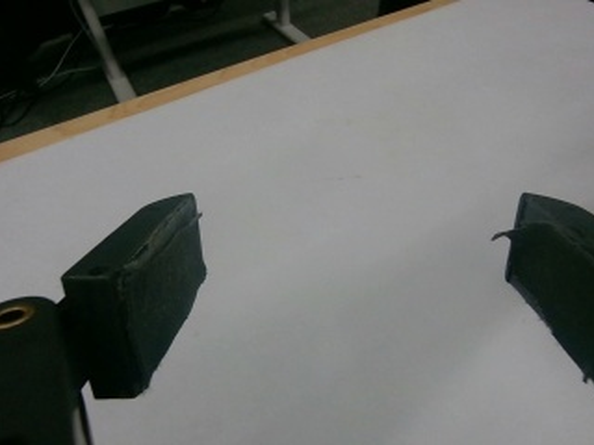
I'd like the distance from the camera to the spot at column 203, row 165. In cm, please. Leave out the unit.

33.3

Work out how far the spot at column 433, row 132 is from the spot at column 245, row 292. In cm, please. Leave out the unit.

22.0

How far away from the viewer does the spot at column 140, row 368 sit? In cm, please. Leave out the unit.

7.4

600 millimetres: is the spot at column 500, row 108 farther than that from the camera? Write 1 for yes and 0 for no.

0

